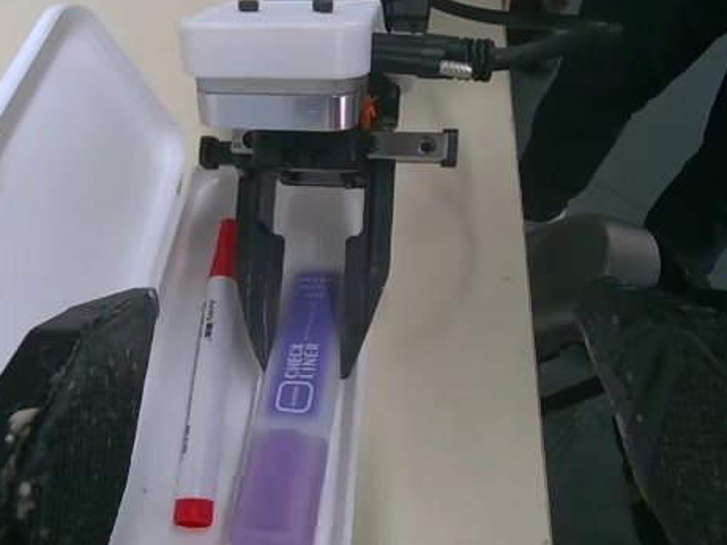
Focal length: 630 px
[INFO] red marker (x, y): (202, 370)
[INFO] range to the surface at (245, 126): 158 mm
[INFO] range to the surface at (30, 262): 202 mm
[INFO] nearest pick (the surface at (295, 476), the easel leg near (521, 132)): Easel leg not visible
[INFO] point-to-point distance the purple marker near (295, 437)–the surface at (119, 303): 134 mm
